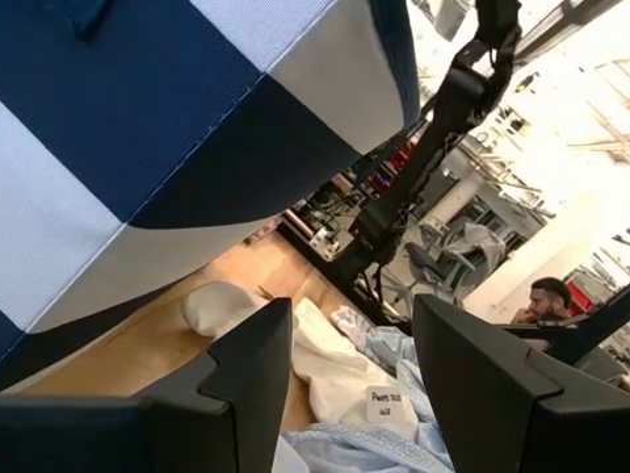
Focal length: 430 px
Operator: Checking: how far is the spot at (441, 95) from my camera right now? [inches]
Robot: 25.1
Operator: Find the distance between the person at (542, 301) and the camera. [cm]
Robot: 267.9
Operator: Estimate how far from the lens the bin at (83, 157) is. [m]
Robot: 0.137
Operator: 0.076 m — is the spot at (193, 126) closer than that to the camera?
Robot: no
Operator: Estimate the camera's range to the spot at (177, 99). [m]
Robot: 0.127
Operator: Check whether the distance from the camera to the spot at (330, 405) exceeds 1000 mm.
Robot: no
